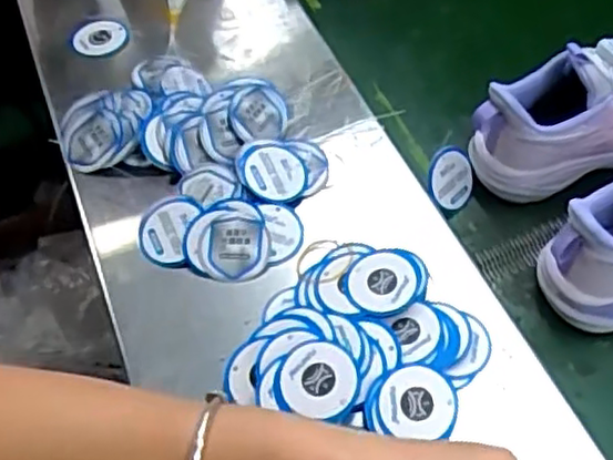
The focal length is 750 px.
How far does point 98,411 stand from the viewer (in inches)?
14.10

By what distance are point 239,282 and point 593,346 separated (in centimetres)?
24.5

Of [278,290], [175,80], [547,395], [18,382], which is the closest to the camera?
[18,382]

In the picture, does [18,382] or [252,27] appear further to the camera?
[252,27]

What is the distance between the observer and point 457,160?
568mm

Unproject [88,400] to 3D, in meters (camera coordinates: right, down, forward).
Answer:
(-0.097, 0.076, 0.364)

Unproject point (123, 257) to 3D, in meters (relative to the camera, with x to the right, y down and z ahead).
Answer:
(-0.122, 0.017, 0.530)

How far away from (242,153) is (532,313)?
0.781 feet

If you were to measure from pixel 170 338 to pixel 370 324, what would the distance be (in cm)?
12.8

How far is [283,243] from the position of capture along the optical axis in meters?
0.530

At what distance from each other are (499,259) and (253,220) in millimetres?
182

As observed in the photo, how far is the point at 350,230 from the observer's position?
532mm

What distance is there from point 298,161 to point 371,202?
0.217ft

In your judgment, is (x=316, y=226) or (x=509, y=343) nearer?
(x=509, y=343)

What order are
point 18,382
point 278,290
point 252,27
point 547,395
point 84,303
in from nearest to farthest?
1. point 18,382
2. point 547,395
3. point 278,290
4. point 252,27
5. point 84,303

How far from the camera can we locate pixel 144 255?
0.530 meters

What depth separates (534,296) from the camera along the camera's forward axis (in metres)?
0.532

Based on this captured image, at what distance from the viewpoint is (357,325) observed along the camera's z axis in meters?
0.487

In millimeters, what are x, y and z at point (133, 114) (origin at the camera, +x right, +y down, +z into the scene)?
(-128, -88, 578)

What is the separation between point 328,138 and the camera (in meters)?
0.589

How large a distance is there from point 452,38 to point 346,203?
248 mm

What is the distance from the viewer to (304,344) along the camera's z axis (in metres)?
0.467

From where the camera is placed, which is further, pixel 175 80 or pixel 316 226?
pixel 175 80
